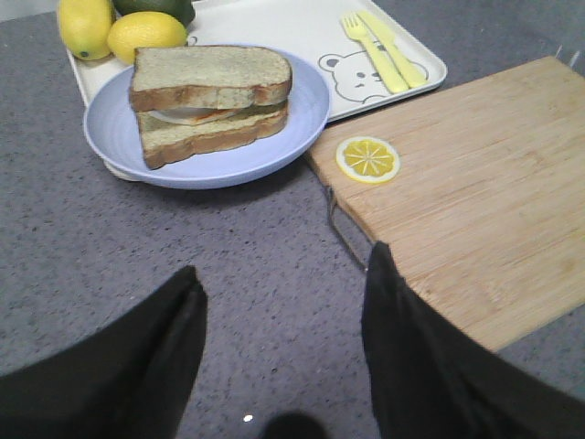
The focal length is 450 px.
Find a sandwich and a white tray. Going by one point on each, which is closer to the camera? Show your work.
Sandwich: pixel (202, 100), depth ≈ 37.2 cm
White tray: pixel (303, 27), depth ≈ 57.4 cm
Depths: 37.2 < 57.4
Answer: sandwich
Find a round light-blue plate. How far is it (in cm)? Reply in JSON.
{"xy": [111, 128], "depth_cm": 42.2}
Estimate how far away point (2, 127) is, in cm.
45.0
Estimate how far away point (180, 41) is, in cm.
49.7
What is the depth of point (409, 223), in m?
0.37
